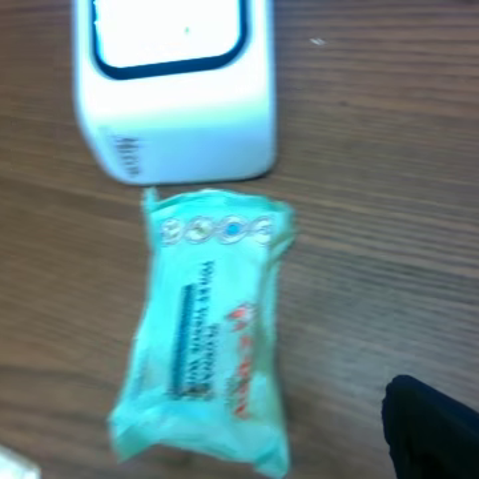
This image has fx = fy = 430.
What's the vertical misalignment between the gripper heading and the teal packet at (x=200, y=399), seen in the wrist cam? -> The teal packet at (x=200, y=399) is 7.1 cm down.
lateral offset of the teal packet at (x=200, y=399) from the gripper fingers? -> 1.0 cm right, approximately.
